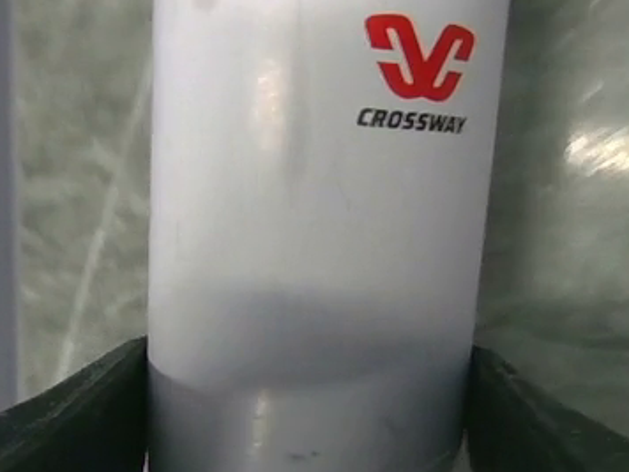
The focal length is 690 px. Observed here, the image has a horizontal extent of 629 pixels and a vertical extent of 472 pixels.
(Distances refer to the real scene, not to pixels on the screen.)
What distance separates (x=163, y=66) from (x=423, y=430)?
2.96 inches

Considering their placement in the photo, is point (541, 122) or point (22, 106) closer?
point (541, 122)

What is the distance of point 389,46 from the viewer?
10.4 centimetres

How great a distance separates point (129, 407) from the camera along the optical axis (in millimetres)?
124

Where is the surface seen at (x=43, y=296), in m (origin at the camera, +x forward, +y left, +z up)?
(0.241, 0.093, -0.021)

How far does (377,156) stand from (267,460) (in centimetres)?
5.2

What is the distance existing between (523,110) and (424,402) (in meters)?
0.074

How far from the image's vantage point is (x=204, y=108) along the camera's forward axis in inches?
4.31

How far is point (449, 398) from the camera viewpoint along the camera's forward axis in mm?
122

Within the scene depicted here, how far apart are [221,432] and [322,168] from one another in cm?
4.6

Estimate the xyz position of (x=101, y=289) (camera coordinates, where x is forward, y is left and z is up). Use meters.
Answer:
(0.226, 0.069, -0.017)

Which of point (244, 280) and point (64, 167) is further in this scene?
point (64, 167)

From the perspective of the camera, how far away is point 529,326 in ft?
0.517

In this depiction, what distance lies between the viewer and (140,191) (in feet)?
0.701

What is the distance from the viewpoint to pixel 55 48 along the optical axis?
0.227 metres

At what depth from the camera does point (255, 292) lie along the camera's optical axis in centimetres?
10.8

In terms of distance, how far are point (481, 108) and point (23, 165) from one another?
0.177 meters

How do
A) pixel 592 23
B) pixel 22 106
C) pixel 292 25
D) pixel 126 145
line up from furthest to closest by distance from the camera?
1. pixel 22 106
2. pixel 126 145
3. pixel 592 23
4. pixel 292 25

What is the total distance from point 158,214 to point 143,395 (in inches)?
1.44

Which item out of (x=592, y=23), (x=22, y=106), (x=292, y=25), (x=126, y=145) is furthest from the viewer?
(x=22, y=106)

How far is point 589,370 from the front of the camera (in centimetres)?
15.2

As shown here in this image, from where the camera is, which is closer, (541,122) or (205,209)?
(205,209)

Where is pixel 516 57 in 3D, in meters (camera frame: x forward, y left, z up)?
(0.155, -0.045, 0.040)
